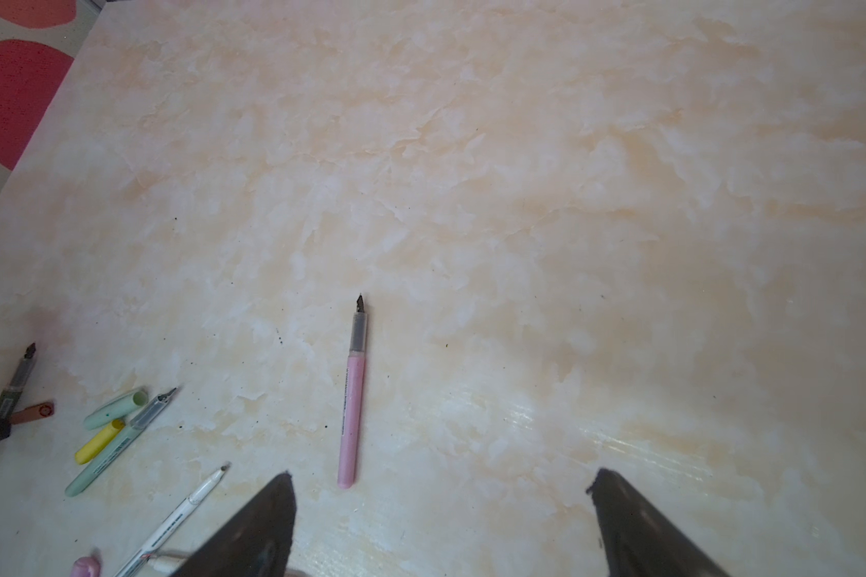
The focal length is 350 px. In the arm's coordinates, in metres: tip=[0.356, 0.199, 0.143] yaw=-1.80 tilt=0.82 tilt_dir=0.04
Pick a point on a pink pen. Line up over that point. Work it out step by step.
Pink pen: at (352, 417)
Going straight down, the gripper lands at: (498, 447)
Gap right in the image ≈ -0.097 m
Gap up in the image ≈ 0.017 m
Image right, in the arm's axes = (cos(yaw), sin(yaw)) = (cos(-1.80), sin(-1.80)) = (-0.227, -0.974)
Image up, in the arm's axes = (-sin(yaw), cos(yaw)) = (0.974, -0.227)
Move = gap right × image right + gap up × image up = -0.097 × (-0.227, -0.974) + 0.017 × (0.974, -0.227) = (0.039, 0.091) m
Target = tip + move = (0.356, 0.199) + (0.039, 0.091) = (0.395, 0.290) m
Distance to move = √(0.039² + 0.091²) = 0.099 m
Lined up before the move (within 0.02 m)? 0.099 ≥ 0.02, so no
